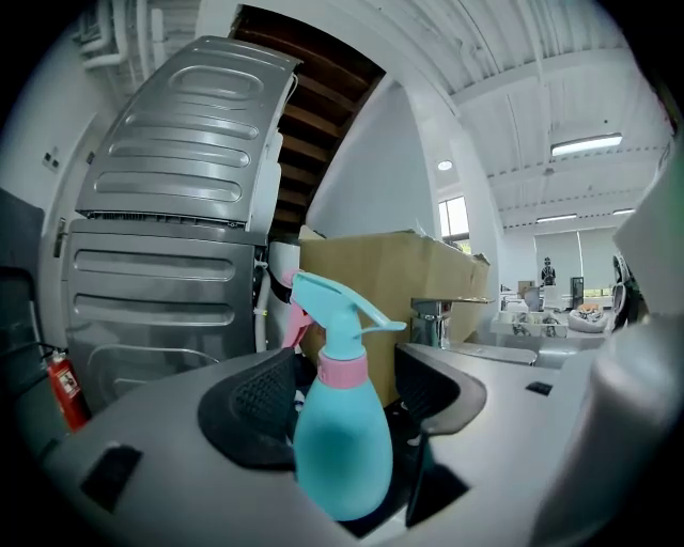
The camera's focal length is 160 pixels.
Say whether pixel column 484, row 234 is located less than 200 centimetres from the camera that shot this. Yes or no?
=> yes
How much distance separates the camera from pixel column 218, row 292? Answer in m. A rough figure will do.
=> Estimated at 0.28 metres.
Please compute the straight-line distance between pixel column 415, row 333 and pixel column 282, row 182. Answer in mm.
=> Around 1831 millimetres.
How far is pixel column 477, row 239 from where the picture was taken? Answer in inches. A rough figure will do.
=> Estimated at 47 inches.
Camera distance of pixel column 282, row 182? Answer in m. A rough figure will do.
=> Approximately 1.52 metres.
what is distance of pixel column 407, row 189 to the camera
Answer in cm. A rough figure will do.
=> The camera is 88 centimetres from pixel column 407, row 189.
